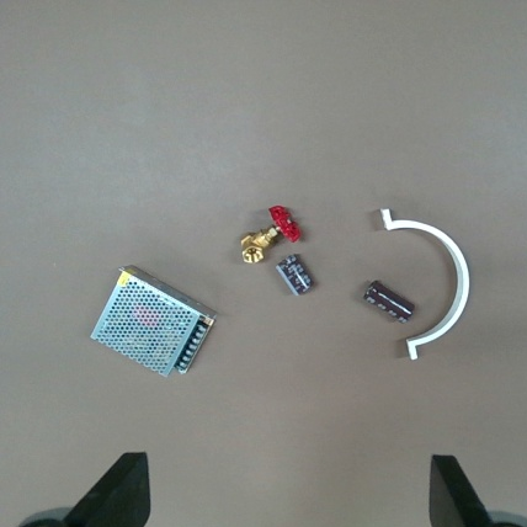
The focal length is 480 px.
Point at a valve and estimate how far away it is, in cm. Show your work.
Pixel: (256, 243)
Endpoints: (242, 247), (292, 219)
Apparent size = sqrt((292 - 242)^2 + (247 - 219)^2) = 57 px
Real size: about 7.2 cm
Distance = focal length * real size / apparent size = 480 * 7.2 / 57 = 60.6 cm
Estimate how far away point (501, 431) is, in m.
0.670
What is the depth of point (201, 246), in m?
0.619
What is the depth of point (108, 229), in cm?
61.3
